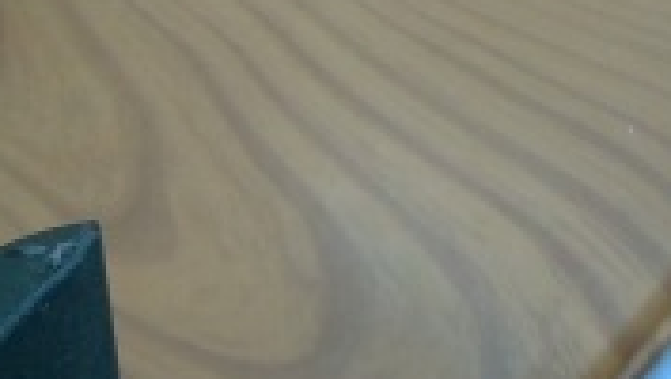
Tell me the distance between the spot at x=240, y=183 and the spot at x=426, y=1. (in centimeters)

5.8 cm.

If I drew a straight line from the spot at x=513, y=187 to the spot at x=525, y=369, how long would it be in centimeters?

3.6 cm.

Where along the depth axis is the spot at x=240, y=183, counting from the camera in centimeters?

17.0 cm.

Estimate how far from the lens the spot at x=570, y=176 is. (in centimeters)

15.1 cm.

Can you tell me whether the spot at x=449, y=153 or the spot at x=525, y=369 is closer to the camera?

The spot at x=525, y=369.

